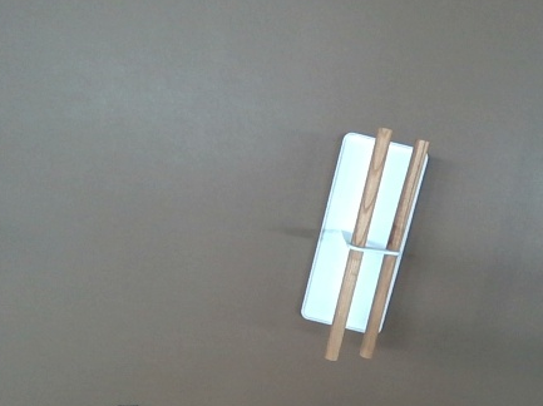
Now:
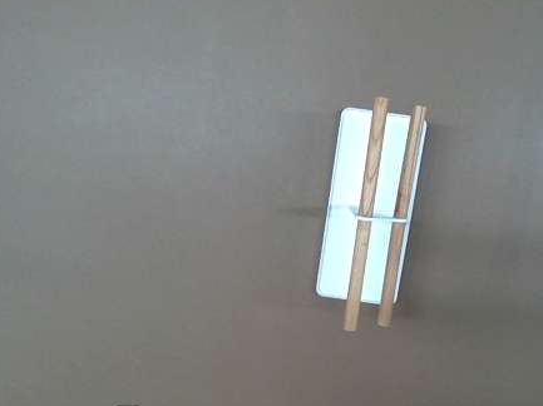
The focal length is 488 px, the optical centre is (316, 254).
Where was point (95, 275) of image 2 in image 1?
[78, 275]
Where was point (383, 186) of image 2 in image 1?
[378, 216]
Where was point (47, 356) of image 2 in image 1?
[18, 353]
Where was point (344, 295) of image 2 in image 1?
[329, 320]
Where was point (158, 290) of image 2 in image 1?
[140, 296]
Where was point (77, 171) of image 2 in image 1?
[69, 168]
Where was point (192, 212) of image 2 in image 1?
[183, 221]
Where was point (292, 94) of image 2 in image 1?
[296, 113]
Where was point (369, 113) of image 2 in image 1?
[371, 140]
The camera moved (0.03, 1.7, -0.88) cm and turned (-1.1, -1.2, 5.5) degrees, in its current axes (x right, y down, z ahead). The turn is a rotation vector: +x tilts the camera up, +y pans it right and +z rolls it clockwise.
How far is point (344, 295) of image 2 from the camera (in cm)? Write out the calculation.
Match in image 1: (329, 320)
Lens distortion: small
With the camera's turn undone = (329, 320) rotated by (1.1, 1.2, -5.5) degrees = (345, 309)
Shift in y = 309 - 295 = 14 px
Pixels from centre = 309 - 254 = 55 px
Depth = (focal length × move down - pixels from centre × move ahead) / shift = (488 × 1.7 - 55 × (-0.88)) / 14 = (829.6 - (-48.4)) / 14 = 878 / 14 = 62.7 cm
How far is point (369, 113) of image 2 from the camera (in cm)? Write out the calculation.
Match in image 1: (371, 140)
Lens distortion: small
With the camera's turn undone = (371, 140) rotated by (1.1, 1.2, -5.5) degrees = (370, 125)
Shift in y = 125 - 113 = 12 px
Pixels from centre = 125 - 254 = -129 px
Depth = (focal length × move down - pixels from centre × move ahead) / shift = (488 × 1.7 - (-129) × (-0.88)) / 12 = (829.6 - 113.52) / 12 = 716.08 / 12 = 59.7 cm
